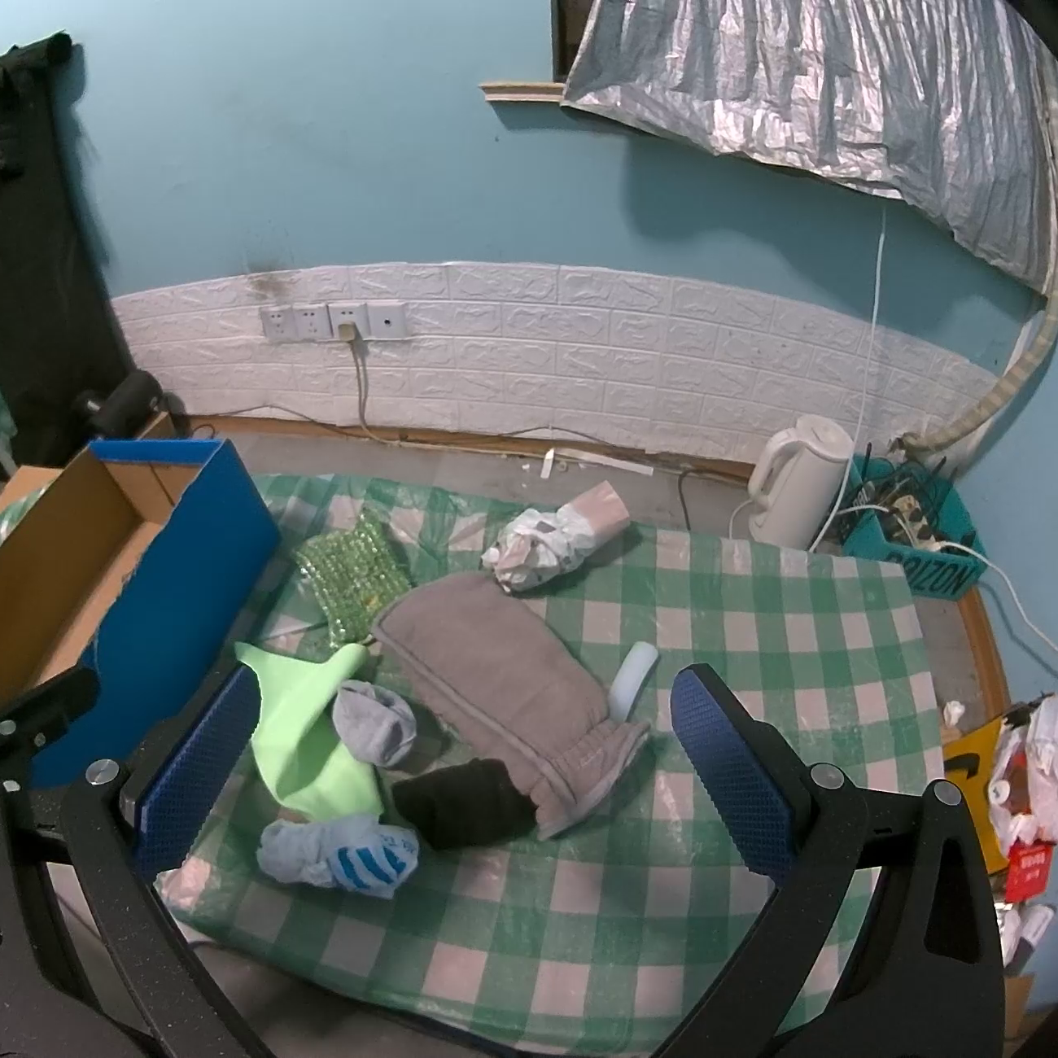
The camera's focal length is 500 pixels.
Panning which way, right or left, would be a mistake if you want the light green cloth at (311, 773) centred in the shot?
right
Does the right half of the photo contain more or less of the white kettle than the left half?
more
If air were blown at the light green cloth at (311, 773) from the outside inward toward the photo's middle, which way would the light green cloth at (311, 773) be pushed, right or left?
right
